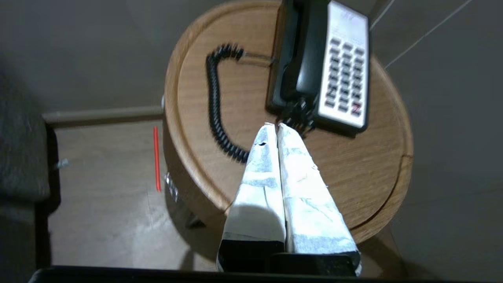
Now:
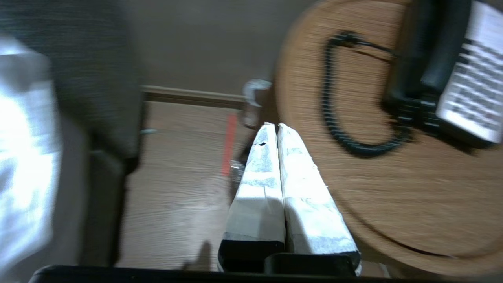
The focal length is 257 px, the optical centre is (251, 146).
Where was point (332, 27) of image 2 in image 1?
[212, 42]
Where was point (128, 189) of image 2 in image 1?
[51, 233]
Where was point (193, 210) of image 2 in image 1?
[132, 235]
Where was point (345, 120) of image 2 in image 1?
[237, 131]
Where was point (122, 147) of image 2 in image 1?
[26, 193]
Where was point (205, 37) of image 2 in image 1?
[99, 57]
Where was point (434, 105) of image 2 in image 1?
[308, 104]
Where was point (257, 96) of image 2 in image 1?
hidden
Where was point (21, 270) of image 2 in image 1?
out of view
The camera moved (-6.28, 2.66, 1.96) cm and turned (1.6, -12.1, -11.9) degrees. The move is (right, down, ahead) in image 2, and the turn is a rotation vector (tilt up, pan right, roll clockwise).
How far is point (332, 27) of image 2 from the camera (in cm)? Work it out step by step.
Match in image 1: (212, 42)
Lens distortion: small
Without the rotation = (212, 42) rotated by (-1.6, 12.1, 11.9) degrees = (288, 50)
Parallax in x = 288 - 332 = -44 px
Pixels from centre = 288 - 251 = 37 px
Depth = (focal length * move right - pixels from centre * move ahead) / parallax = (257 * (-6.28) - 37 * 1.96) / (-44) = (-1613.96 - 72.52) / (-44) = -1686.48 / (-44) = 38.3 cm
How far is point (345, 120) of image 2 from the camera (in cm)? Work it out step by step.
Match in image 1: (237, 131)
Lens distortion: small
Without the rotation = (237, 131) rotated by (-1.6, 12.1, 11.9) degrees = (294, 141)
Parallax in x = 294 - 345 = -51 px
Pixels from centre = 294 - 251 = 43 px
Depth = (focal length * move right - pixels from centre * move ahead) / parallax = (257 * (-6.28) - 43 * 1.96) / (-51) = (-1613.96 - 84.28) / (-51) = -1698.24 / (-51) = 33.3 cm
